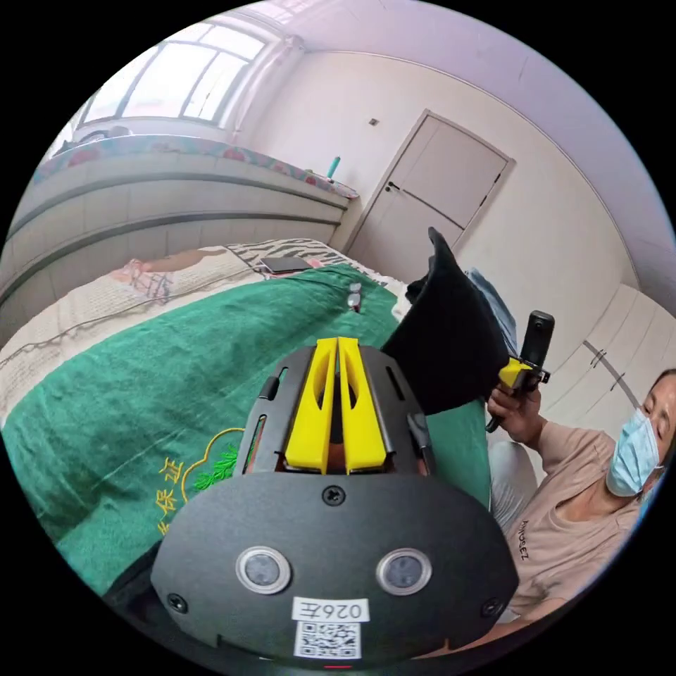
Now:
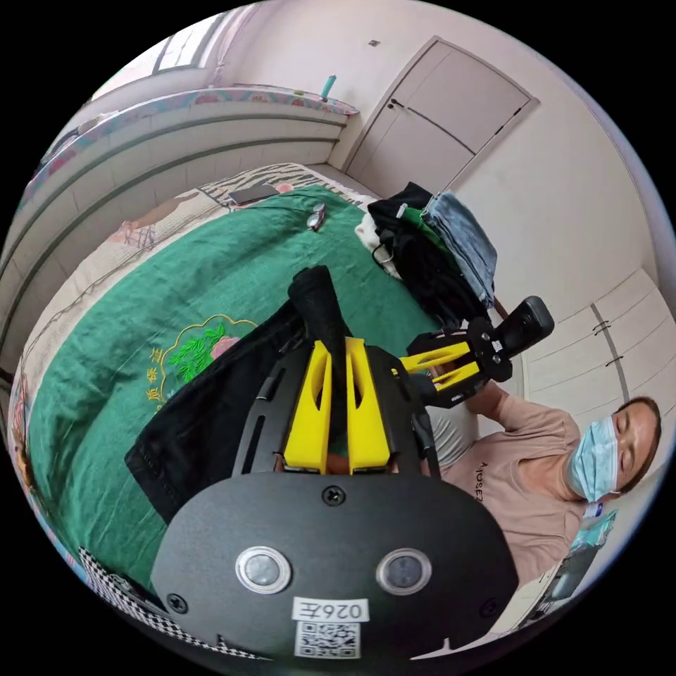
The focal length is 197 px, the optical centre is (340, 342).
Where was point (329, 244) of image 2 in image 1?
[375, 327]
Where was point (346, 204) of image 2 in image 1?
[373, 285]
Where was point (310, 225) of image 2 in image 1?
[351, 305]
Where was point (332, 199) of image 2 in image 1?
[362, 279]
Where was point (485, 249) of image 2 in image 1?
[507, 320]
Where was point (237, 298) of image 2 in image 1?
hidden
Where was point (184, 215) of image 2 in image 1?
[209, 271]
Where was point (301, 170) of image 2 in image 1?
[324, 247]
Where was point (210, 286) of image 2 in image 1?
[253, 371]
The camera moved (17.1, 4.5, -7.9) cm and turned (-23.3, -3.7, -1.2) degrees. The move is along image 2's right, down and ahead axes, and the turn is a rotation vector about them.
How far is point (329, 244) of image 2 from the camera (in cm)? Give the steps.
Same point in image 1: (375, 327)
Lens distortion: too large to triangulate
Depth ≈ 56.9 cm
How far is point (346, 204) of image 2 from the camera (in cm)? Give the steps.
Same point in image 1: (373, 285)
Lens distortion: too large to triangulate
Depth ≈ 69.7 cm
